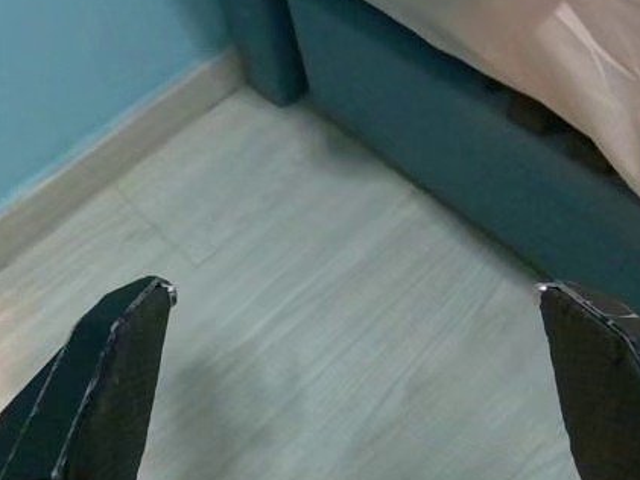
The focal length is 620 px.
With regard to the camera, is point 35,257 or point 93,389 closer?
point 93,389

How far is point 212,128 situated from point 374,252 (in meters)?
0.308

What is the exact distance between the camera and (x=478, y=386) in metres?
0.621

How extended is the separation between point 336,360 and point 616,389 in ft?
1.907

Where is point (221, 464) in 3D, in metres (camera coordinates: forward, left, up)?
(0.612, 0.096, -0.218)

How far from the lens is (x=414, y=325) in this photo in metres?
0.665

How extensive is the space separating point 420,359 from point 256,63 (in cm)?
42.8

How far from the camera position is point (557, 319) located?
101mm

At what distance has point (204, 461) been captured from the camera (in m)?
0.615

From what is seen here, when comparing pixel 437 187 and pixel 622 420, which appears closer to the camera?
pixel 622 420

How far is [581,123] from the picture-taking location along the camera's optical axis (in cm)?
41.1

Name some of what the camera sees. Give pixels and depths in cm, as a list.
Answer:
- pale wood floor (329, 388): 63.9 cm

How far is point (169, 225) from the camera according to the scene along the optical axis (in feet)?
2.555

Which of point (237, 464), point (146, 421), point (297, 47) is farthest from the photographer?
point (297, 47)

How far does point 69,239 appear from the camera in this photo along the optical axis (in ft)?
2.581

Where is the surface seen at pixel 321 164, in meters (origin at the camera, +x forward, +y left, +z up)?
(0.803, -0.002, 0.098)

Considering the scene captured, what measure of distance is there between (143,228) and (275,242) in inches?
6.86

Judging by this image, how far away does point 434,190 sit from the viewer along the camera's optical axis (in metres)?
0.711
